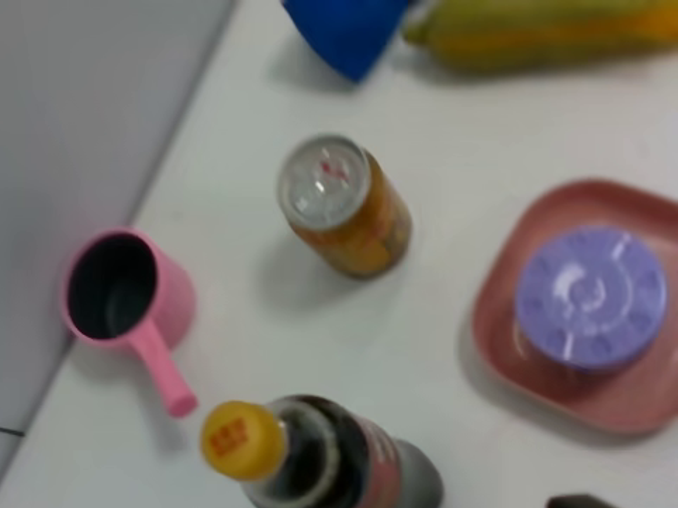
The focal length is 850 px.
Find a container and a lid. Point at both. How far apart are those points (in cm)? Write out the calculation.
Container: pixel (338, 200), depth: about 48.2 cm
Lid: pixel (591, 291), depth: about 44.6 cm
Offset across the image: about 13.7 cm
Depth offset = 48.2 - 44.6 = 3.6 cm
Total distance = sqrt(offset across the image^2 + depth offset^2) = sqrt(13.7^2 + 3.6^2) = 14.2 cm
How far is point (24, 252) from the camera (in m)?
0.60
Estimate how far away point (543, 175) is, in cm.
53.2
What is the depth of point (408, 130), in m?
0.58
